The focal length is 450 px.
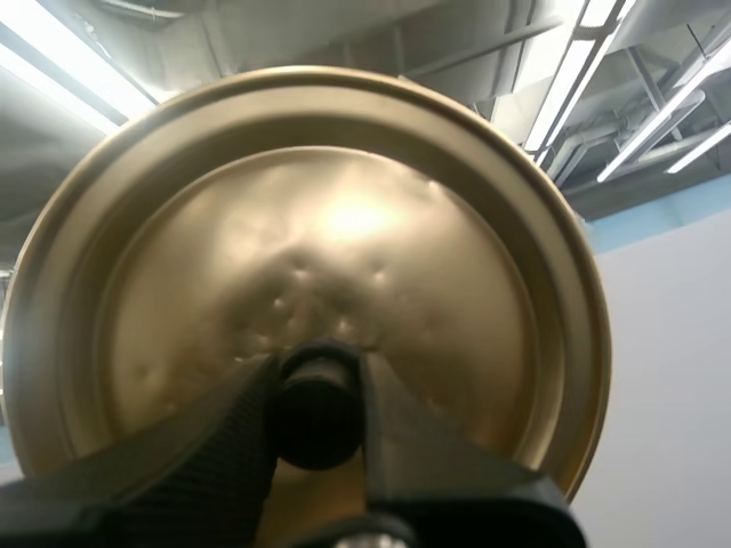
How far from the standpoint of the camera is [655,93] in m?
2.802

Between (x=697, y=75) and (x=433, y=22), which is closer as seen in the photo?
(x=433, y=22)

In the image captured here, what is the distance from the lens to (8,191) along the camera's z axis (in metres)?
1.979

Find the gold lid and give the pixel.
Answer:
(310, 263)

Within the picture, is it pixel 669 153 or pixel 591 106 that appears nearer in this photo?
pixel 591 106

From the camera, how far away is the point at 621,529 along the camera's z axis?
0.386 m

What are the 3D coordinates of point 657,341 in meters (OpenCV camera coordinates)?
(0.254, 0.062, 0.394)

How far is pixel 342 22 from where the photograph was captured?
1482 millimetres

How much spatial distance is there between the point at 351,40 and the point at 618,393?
1.511m

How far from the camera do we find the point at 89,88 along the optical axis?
132.3 cm

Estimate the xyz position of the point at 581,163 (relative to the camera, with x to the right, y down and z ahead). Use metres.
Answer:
(1.764, -0.923, 3.739)

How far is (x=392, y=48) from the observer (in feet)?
5.299

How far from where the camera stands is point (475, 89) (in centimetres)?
199.8

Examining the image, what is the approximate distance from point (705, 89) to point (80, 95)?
3.912m

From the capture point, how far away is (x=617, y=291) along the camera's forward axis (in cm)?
40.4

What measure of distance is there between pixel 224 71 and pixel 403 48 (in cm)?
66.2

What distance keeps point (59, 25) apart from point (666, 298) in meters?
1.428

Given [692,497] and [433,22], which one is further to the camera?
[433,22]
